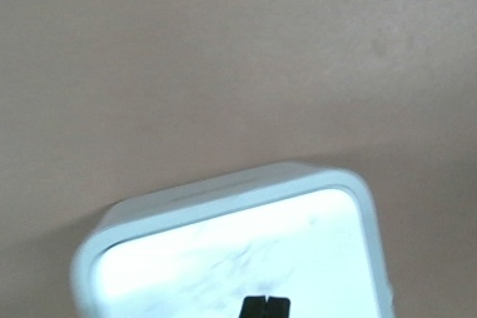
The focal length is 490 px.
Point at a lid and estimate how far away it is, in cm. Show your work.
Position in the image: (203, 267)
Endpoints: (71, 272), (385, 267)
Apparent size = sqrt((385 - 71)**2 + (272 - 267)**2) = 314 px
Actual size ~ 15.5 cm
Distance from the camera = focal length * actual size / apparent size = 490 * 15.5 / 314 = 24.2 cm
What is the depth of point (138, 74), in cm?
32.3
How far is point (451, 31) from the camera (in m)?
0.385
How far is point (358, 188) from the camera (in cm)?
25.8
